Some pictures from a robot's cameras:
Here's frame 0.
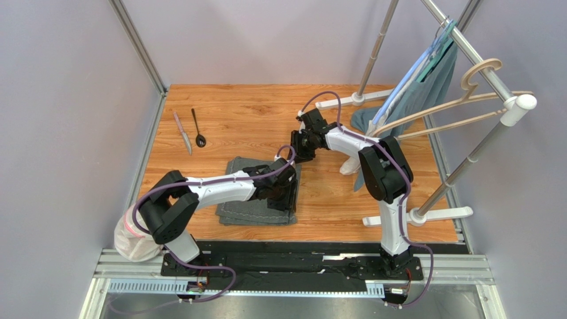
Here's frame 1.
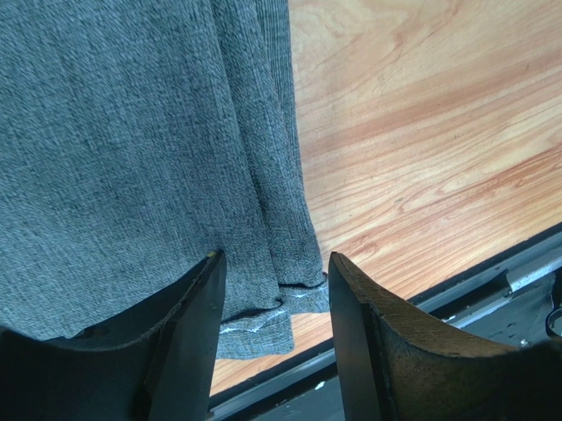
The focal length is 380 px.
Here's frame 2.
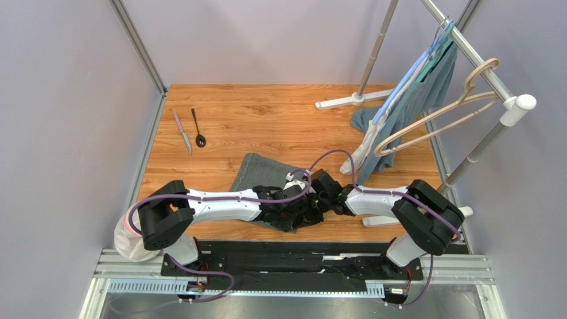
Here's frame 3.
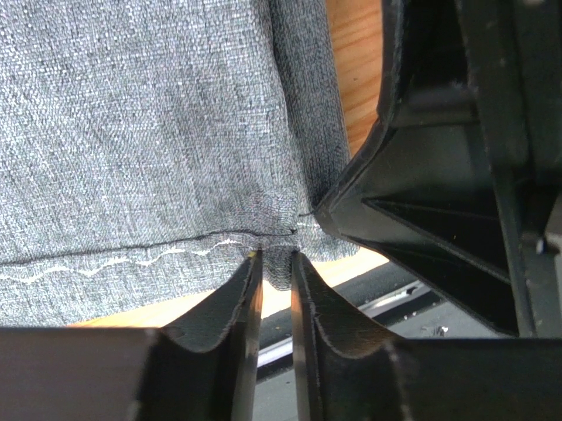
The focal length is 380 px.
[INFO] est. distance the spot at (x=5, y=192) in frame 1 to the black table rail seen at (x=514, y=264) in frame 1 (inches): 12.0
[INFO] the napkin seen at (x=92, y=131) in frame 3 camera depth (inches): 5.0
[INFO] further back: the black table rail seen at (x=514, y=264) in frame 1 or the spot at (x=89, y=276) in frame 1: black table rail seen at (x=514, y=264) in frame 1
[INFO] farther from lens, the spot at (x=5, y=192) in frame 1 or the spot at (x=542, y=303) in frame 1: spot at (x=542, y=303) in frame 1
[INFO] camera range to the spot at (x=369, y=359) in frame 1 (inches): 3.2
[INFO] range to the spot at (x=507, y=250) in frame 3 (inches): 2.7
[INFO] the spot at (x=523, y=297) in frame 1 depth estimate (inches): 11.7
